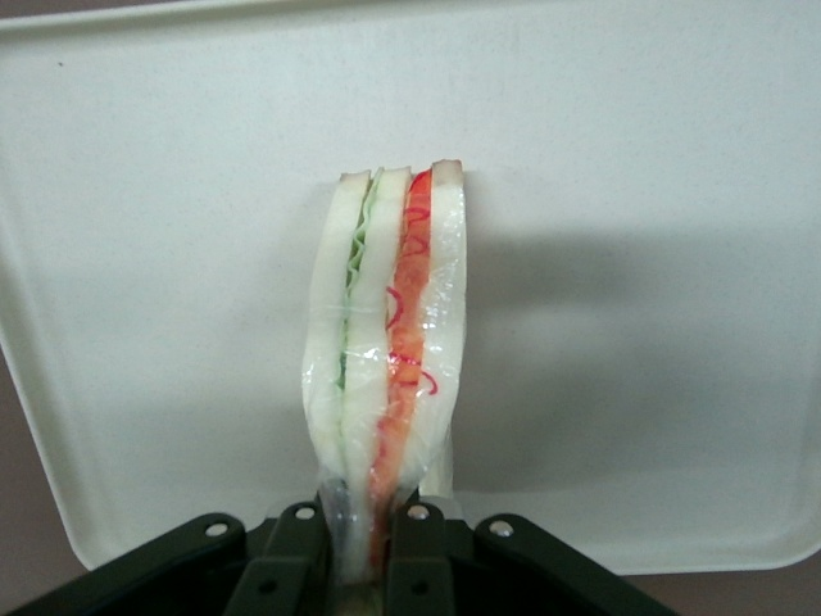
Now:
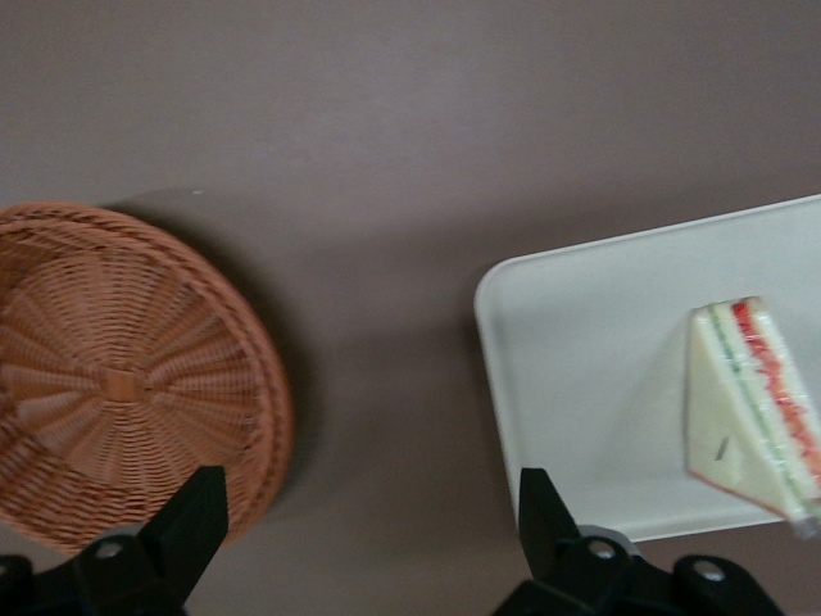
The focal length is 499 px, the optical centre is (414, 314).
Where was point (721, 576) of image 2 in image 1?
on the gripper
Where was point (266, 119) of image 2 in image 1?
out of view
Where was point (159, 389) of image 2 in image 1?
out of view
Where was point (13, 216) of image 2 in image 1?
out of view
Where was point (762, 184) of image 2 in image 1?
out of view
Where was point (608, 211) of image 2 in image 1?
out of view
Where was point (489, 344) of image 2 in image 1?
out of view
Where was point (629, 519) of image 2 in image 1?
hidden
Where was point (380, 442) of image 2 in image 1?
out of view
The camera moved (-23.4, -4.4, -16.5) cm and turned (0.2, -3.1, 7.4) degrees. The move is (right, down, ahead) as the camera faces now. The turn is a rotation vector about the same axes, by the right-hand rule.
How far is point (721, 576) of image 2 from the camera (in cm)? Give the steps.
In image 1: it moves with the camera, so can't triangulate
Estimated depth ≈ 9.2 cm
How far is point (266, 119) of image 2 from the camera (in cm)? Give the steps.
In image 1: out of view, so can't triangulate
Estimated depth ≈ 34.8 cm
